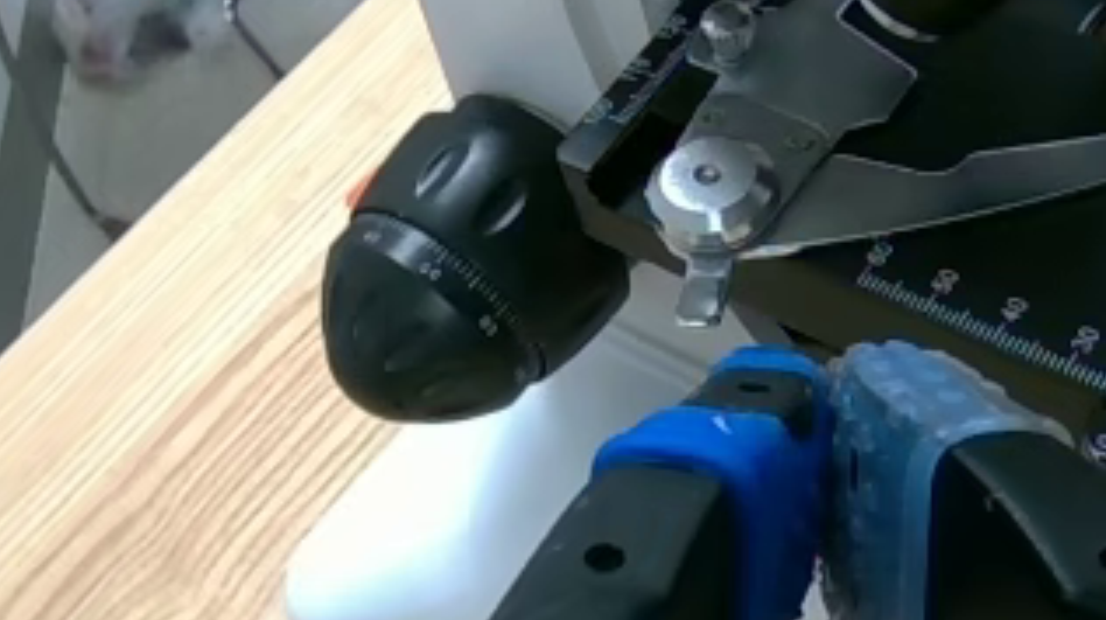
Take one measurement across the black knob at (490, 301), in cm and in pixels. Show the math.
True size ≈ 4.9 cm
Endpoints: (373, 184), (556, 367)
Size in the image = √((556 − 373)² + (367 − 184)²) = 259 px
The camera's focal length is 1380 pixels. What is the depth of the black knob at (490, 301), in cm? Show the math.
Depth = focal length × true size ÷ size in the image = 1380 × 4.9 ÷ 259 = 26.1 cm
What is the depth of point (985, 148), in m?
0.19
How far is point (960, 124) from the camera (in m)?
0.19
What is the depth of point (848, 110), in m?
0.20
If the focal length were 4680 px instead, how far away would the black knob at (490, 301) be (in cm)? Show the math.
Depth = focal length × true size ÷ size in the image = 4680 × 4.9 ÷ 259 = 88.5 cm
